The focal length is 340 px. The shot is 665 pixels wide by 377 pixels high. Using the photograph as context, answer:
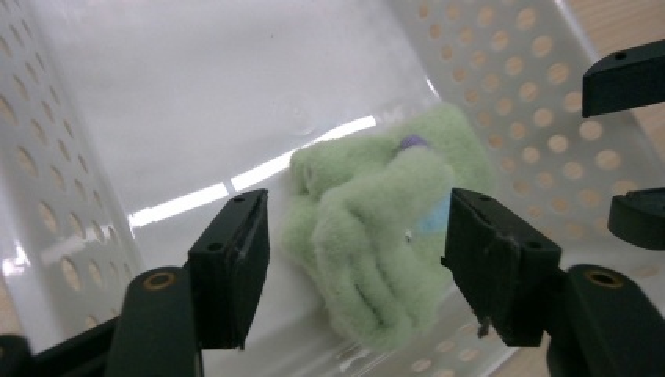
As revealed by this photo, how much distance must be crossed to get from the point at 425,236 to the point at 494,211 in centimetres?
6.0

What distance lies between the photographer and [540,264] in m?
0.065

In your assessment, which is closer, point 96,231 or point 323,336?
point 96,231

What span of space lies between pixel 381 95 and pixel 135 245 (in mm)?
153

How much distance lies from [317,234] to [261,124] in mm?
83

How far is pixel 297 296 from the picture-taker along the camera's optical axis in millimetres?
162

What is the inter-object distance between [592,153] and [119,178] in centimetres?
21.7

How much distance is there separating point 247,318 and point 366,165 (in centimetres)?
8.5

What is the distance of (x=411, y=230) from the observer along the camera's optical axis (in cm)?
13.8

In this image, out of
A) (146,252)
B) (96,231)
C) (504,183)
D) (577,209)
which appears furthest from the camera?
(504,183)

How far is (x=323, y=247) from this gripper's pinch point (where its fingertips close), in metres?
0.018

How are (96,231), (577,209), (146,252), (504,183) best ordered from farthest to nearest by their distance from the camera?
(504,183) → (577,209) → (146,252) → (96,231)

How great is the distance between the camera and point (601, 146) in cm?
15.5

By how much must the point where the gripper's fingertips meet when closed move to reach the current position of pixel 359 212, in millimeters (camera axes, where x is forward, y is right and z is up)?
(1, 0, -1)

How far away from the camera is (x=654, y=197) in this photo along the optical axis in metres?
0.095

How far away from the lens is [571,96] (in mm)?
157

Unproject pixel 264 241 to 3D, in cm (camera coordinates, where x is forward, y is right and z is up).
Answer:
(8.8, -1.8, -1.3)

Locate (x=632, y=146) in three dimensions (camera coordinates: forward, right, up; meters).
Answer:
(0.145, 0.129, 0.018)

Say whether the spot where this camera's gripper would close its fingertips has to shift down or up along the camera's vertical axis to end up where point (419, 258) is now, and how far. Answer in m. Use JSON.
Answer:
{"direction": "down", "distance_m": 0.020}

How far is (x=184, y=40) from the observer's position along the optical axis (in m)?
0.175

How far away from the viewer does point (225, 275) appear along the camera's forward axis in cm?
6.6

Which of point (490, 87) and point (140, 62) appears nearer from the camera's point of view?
point (140, 62)

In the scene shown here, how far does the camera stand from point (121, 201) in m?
0.148

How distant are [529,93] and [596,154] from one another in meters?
0.043

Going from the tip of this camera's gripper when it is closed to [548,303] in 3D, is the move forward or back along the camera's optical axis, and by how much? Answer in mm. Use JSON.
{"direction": "back", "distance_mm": 47}

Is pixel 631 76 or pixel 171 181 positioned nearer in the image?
pixel 631 76

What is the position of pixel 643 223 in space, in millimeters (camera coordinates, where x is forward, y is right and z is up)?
(95, 88, -10)
